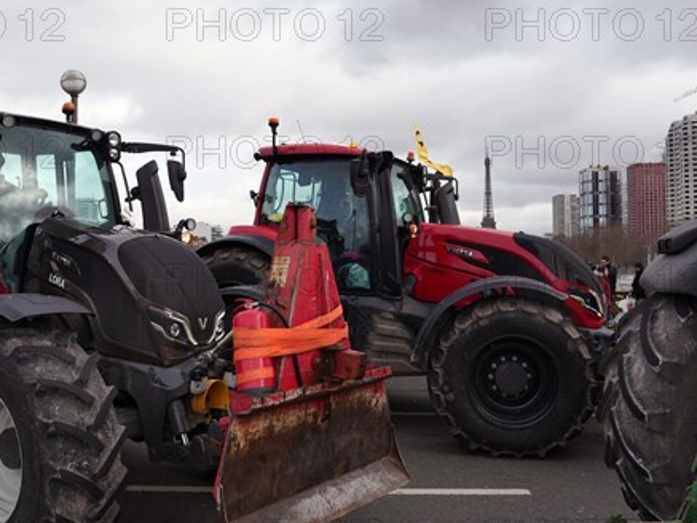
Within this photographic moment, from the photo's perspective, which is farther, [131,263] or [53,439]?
[131,263]

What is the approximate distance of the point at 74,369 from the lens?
140 inches

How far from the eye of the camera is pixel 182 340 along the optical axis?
4167 mm

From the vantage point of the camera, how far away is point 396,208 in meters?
7.03

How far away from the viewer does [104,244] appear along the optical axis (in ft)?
13.6

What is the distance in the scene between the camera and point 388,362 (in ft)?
21.9

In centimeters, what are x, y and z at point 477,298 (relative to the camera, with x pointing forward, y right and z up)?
(612, 103, -30)

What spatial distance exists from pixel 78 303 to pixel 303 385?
131cm

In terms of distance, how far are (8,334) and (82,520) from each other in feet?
3.19

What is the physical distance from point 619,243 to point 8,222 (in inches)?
550

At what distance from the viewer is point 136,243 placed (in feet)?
14.0

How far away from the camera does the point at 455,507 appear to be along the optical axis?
4.78 metres

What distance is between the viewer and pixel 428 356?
20.1 ft

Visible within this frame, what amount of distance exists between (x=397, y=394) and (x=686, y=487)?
5.52 meters

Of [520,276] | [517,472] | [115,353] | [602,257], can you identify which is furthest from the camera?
[602,257]

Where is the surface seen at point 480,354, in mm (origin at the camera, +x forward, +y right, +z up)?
(6033, 1041, -733)

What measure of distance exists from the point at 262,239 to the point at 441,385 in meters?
2.43

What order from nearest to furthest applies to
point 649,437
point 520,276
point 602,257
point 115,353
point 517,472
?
point 649,437 < point 115,353 < point 517,472 < point 520,276 < point 602,257

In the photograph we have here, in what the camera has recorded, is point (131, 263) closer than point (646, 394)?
No

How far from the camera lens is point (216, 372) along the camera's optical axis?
418 cm

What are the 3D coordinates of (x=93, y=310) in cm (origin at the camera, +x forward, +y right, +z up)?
(410, -139, -27)

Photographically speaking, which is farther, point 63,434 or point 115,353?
point 115,353

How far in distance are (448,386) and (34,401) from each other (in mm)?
3389
